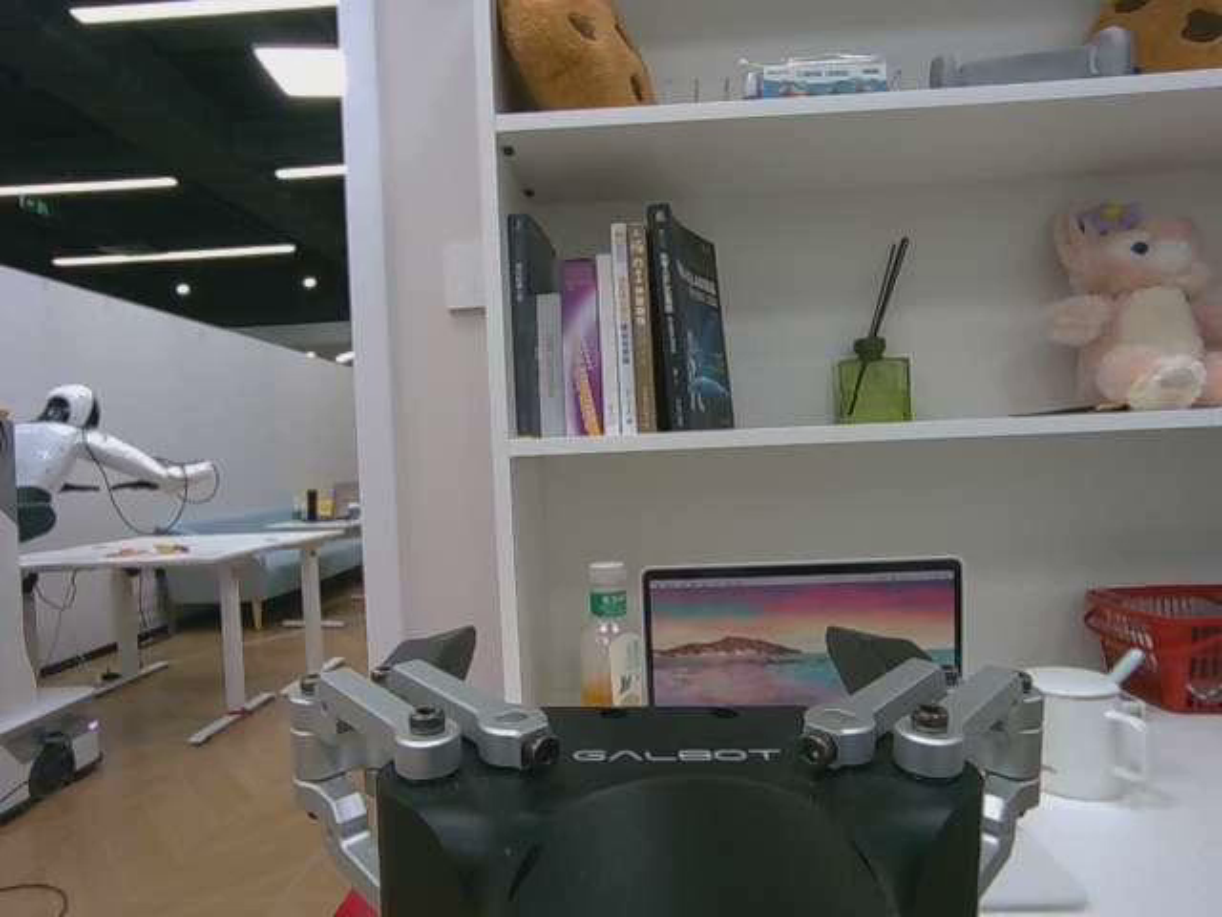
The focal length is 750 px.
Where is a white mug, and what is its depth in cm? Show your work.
Location: (1096, 736)
Opposite edges: (1086, 671), (1099, 798)
Size in pixels = √((1099 − 1086)² + (798 − 671)²) = 128 px
True size ≈ 10.9 cm
Depth = focal length × true size ÷ size in pixels = 750 × 10.9 ÷ 128 = 63.9 cm
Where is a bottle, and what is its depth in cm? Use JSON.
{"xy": [613, 654], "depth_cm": 81.5}
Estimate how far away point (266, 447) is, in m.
6.276
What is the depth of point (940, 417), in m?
1.018
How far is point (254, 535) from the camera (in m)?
3.997
